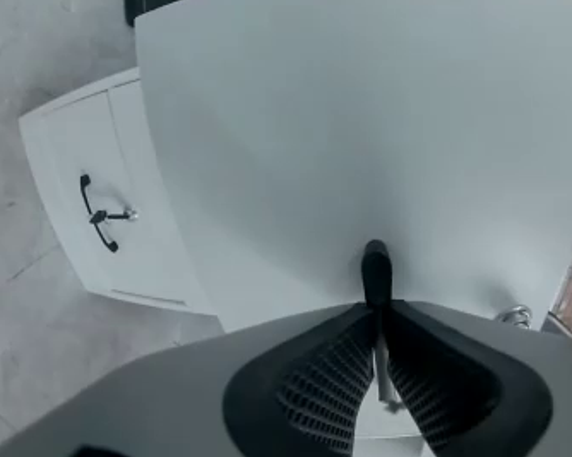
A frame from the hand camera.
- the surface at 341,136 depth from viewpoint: 93 millimetres.
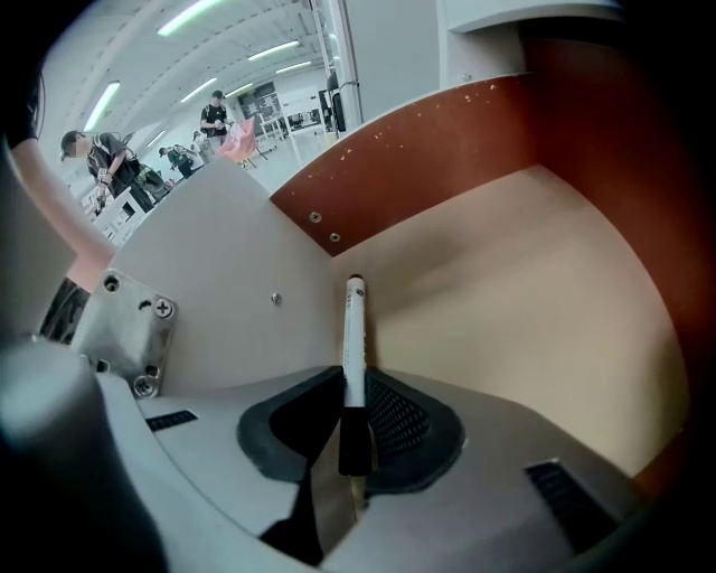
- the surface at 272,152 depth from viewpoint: 2676 millimetres.
